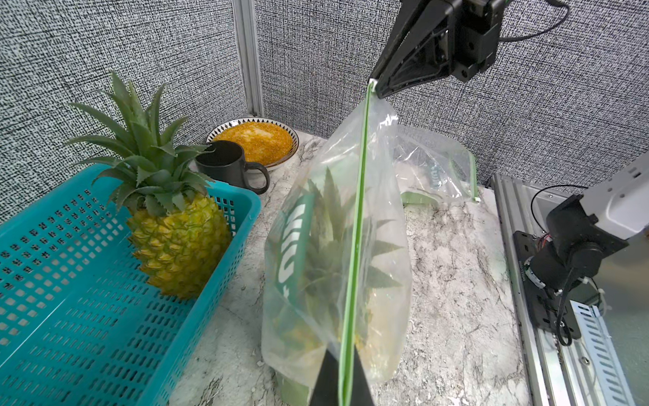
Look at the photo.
Depth to the teal basket located at (64, 314), please. -> 335 millimetres
From this vantage point, how far off is point (263, 215)? -> 483 millimetres
Point (95, 355) is how far from the camera? -> 306 millimetres
What is the depth value of point (175, 190)? -> 270 millimetres
Camera distance of point (344, 400)? -> 65 millimetres
Measure how far the teal basket located at (64, 314) and point (344, 400) are from each other. -> 440 millimetres
Is point (213, 91) at a shallower depth than point (539, 373)? True or false? -> false
Quick check: how far is point (175, 190) from point (213, 91)? -> 470 millimetres
